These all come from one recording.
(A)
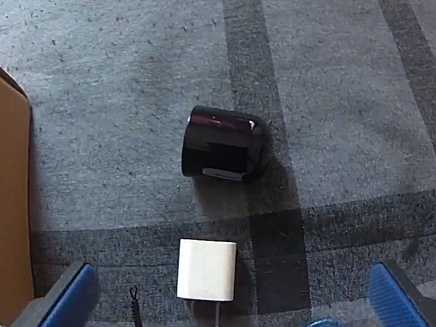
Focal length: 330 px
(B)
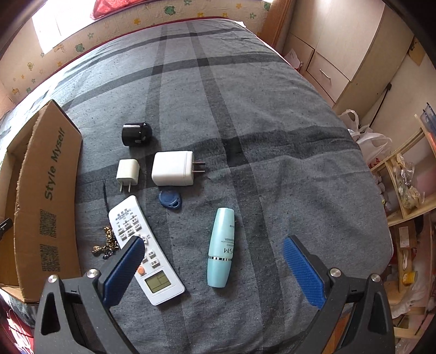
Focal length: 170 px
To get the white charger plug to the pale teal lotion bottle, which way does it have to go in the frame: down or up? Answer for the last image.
Down.
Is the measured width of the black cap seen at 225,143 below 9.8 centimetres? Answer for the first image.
Yes.
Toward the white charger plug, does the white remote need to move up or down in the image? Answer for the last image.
Up.
